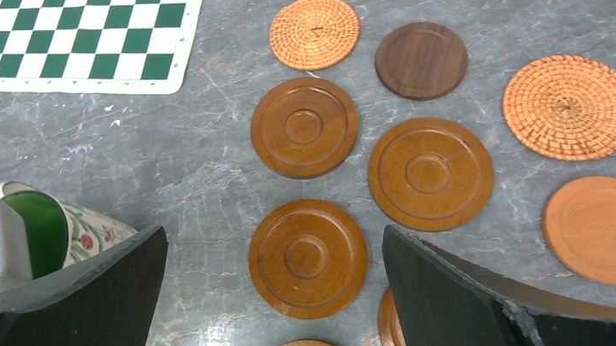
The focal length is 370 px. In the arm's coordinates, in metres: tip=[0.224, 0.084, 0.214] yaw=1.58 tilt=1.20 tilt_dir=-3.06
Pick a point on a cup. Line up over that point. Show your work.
Cup: at (72, 232)
Spot straight below the gripper: (320, 274)
Offset right in the image: about -0.169 m
Offset up in the image: about 0.024 m
Image right, in the arm's axes = (cos(yaw), sin(yaw)) = (cos(1.58), sin(1.58)) = (-0.009, 1.000)
Image up, in the arm's axes = (-sin(yaw), cos(yaw)) = (-1.000, -0.009)
Move = offset right * image right + offset up * image up = -0.169 * (-0.009, 1.000) + 0.024 * (-1.000, -0.009) = (-0.022, -0.169) m
Goal = tip + move = (0.224, 0.084) + (-0.022, -0.169) = (0.202, -0.085) m
Distance to move = sqrt((-0.022)^2 + (-0.169)^2) = 0.170 m
Lined up already (within 0.02 m)? 0.170 >= 0.02, so no
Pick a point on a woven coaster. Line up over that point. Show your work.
Woven coaster: at (570, 102)
Spot straight below the gripper: (320, 274)
Offset right in the image: about 0.235 m
Offset up in the image: about 0.150 m
Image right, in the arm's axes = (cos(yaw), sin(yaw)) = (cos(1.58), sin(1.58)) = (-0.009, 1.000)
Image up, in the arm's axes = (-sin(yaw), cos(yaw)) = (-1.000, -0.009)
Move = offset right * image right + offset up * image up = 0.235 * (-0.009, 1.000) + 0.150 * (-1.000, -0.009) = (-0.152, 0.234) m
Goal = tip + move = (0.224, 0.084) + (-0.152, 0.234) = (0.072, 0.318) m
Distance to move = sqrt((-0.152)^2 + 0.234^2) = 0.279 m
Lined up already (within 0.02 m)? 0.279 >= 0.02, so no
